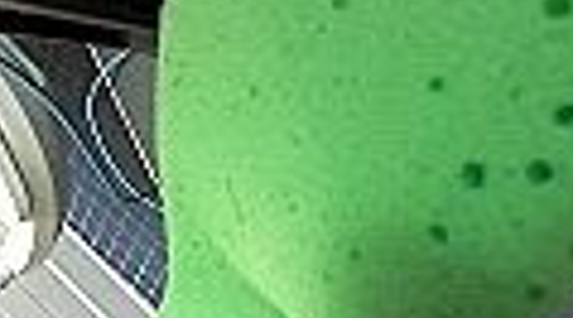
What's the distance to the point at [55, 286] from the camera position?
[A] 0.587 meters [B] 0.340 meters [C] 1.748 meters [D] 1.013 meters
D

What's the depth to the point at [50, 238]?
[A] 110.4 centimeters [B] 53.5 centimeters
B

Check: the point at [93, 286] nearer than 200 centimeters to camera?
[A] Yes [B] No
A

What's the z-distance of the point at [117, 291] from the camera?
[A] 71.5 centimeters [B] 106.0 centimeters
B

